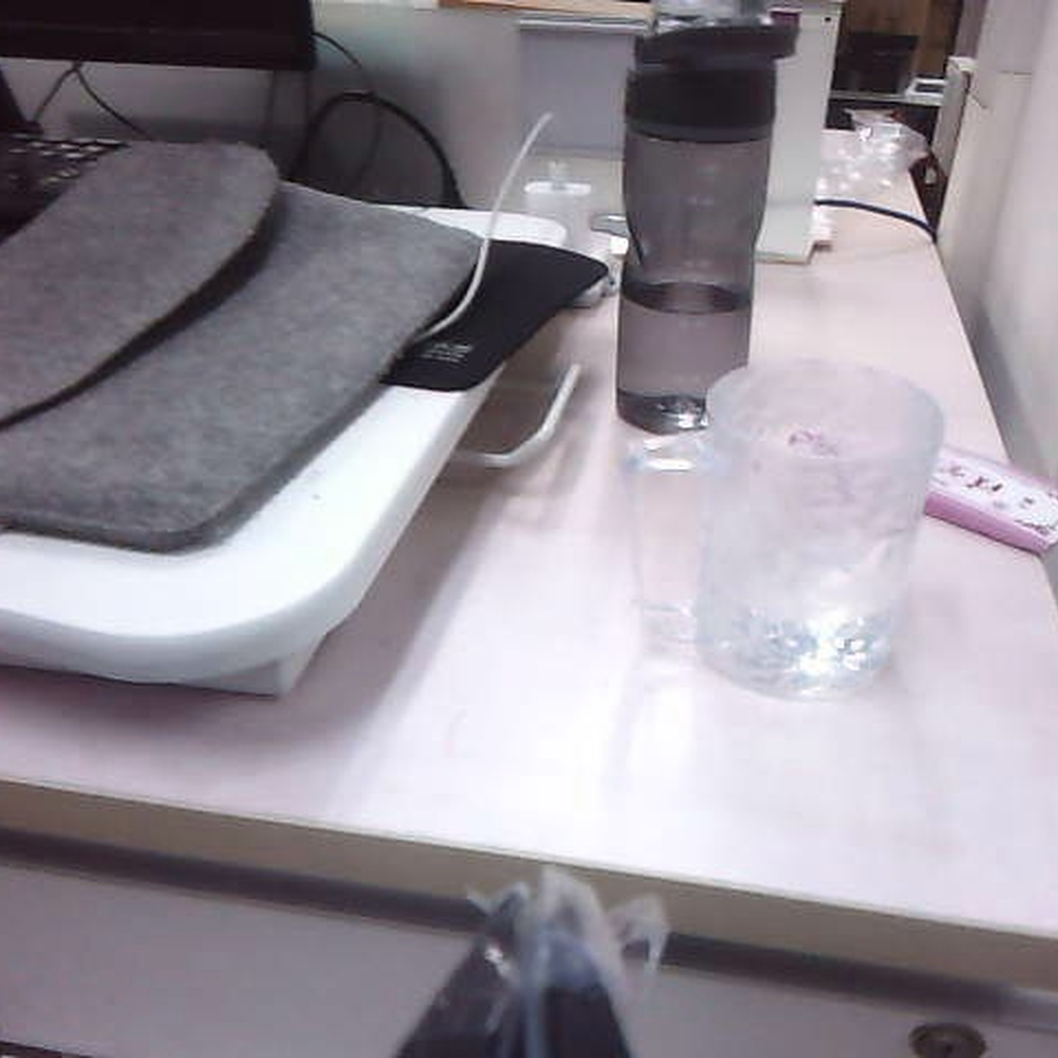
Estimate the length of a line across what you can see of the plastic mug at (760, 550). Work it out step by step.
Actual span ≈ 11.6 cm
Endpoints: (730, 678), (805, 361)
Span in the image = √((805 - 730)² + (678 - 361)²) = 326 px
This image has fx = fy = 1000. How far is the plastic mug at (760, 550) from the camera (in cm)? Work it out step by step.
Distance from the camera = focal length × actual span / span in the image = 1000 × 11.6 / 326 = 35.6 cm
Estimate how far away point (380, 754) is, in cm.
33.0
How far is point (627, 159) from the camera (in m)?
0.477
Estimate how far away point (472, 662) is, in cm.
37.1
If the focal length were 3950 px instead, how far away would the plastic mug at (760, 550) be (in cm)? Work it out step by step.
Distance from the camera = focal length × actual span / span in the image = 3950 × 11.6 / 326 = 140.6 cm
